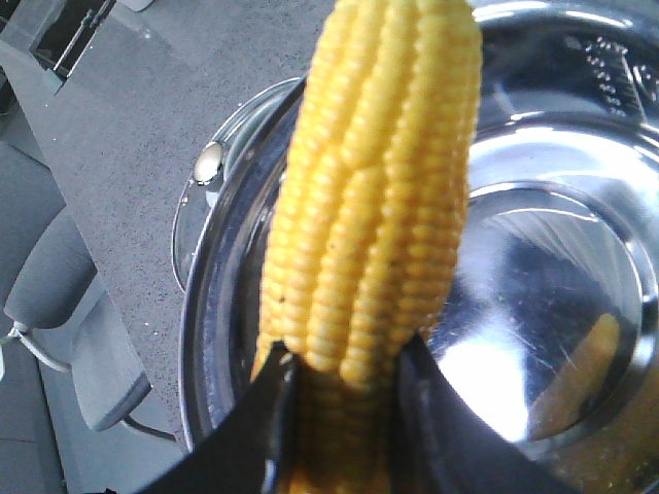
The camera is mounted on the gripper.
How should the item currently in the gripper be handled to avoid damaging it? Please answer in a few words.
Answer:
Grip firmly without crushing the kernels.
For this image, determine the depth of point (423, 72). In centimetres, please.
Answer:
9.5
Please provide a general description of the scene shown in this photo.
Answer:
A yellow ear of corn is held by dark gripper fingers in front of a shiny, open metal vessel on a grey speckled surface. A round, transparent object with a metallic knob lies partly behind the vessel. Grey seating is visible beyond the edge of the surface.
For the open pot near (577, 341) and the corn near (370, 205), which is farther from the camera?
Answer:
open pot
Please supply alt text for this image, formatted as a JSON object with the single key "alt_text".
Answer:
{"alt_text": "Dark gripper fingers holding a yellow ear of corn over a shiny metal pot on a grey speckled table."}
